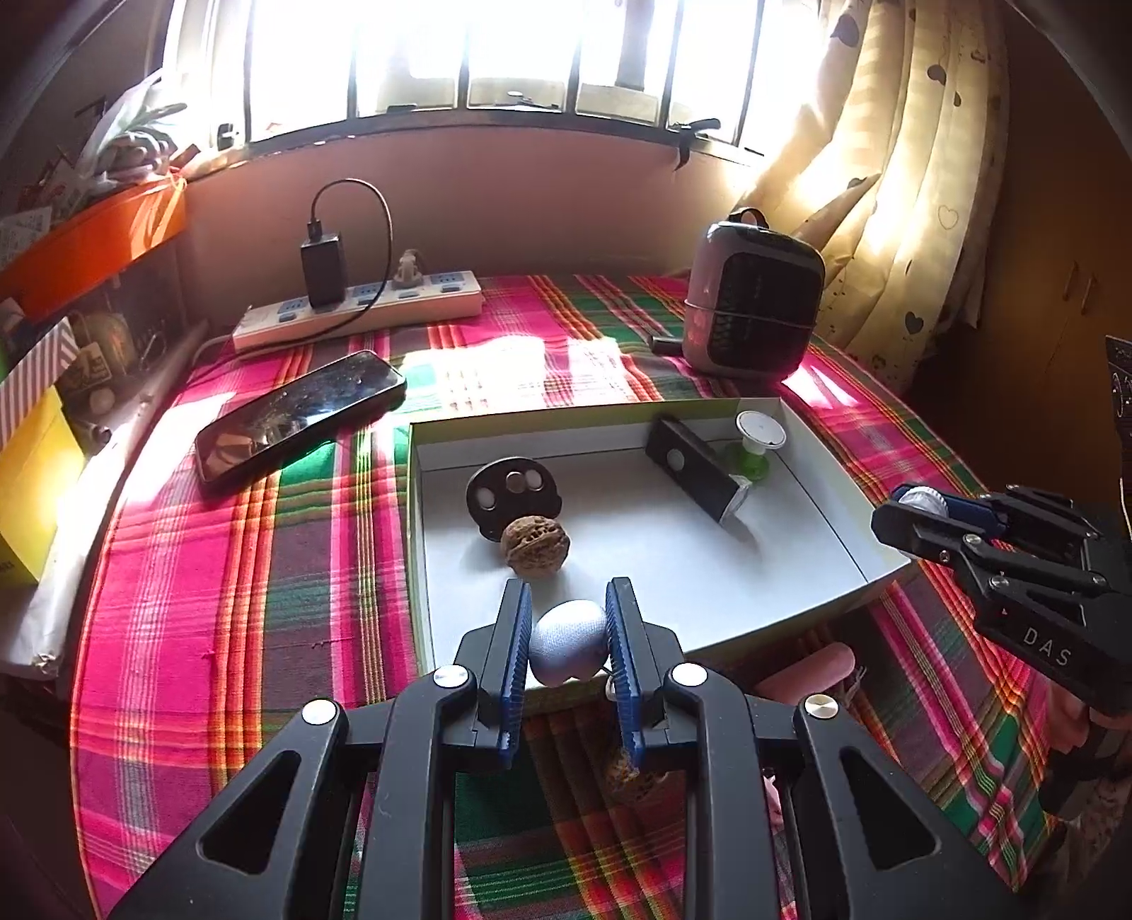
- To make the small heater at pixel 754,312's bounding box enclose the walnut at pixel 535,543 as well, do you extend it on the left or right side?
= left
- Were the photo reflected across its vertical midline, where would the green-and-white stand at pixel 755,443 end up, left or right?
= left
- To shift a digital zoom from framing the black disc at pixel 511,490 to framing the white cap at pixel 924,501, which horizontal direction must the view pan in the image, left or right?
= right
- When the wrist drifts left in the image from above the black disc at pixel 511,490, is it going toward or away from the black bar at pixel 697,471?
= away from
- Shifting my gaze from the black bar at pixel 697,471 to the white cap at pixel 924,501 in this shot, do my eyes move right or left?
= right
